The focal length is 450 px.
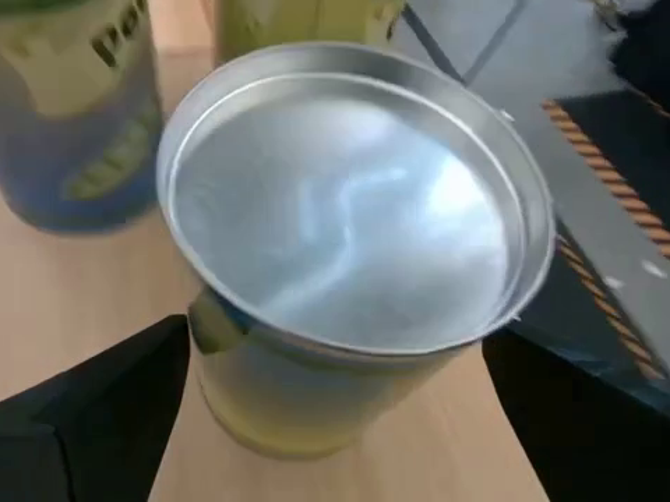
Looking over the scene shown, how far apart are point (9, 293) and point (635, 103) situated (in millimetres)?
2233

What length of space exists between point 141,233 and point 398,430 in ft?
0.396

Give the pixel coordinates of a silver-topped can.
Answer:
(339, 251)

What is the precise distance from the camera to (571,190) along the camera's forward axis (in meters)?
1.549

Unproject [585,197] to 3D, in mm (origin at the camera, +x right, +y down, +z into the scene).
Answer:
(816, -176, 1541)

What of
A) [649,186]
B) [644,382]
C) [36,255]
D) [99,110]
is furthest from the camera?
[649,186]

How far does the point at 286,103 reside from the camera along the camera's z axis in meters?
0.103

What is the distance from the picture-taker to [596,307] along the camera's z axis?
1.320m

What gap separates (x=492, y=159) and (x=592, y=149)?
6.006 ft

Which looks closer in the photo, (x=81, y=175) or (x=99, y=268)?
(x=81, y=175)

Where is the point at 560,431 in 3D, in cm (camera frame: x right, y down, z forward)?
(4.0, 3.2, 8.4)

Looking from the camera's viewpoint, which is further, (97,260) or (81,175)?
(97,260)

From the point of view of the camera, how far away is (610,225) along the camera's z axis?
1.498 m

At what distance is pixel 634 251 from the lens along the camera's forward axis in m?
1.457

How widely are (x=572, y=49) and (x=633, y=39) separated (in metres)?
0.233

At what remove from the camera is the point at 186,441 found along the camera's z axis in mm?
139

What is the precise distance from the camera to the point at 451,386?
0.553ft

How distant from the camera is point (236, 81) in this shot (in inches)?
3.84
